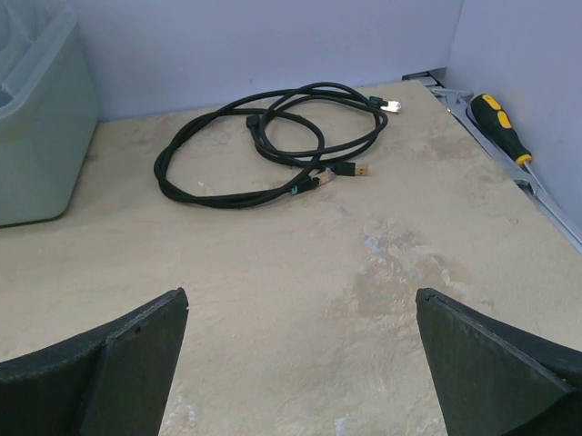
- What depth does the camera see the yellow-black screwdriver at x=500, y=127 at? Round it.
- Roughly 0.43 m.
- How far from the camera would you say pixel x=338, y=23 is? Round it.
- Roughly 0.48 m.
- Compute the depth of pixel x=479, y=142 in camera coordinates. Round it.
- Roughly 0.42 m.
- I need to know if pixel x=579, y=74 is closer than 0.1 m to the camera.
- No.
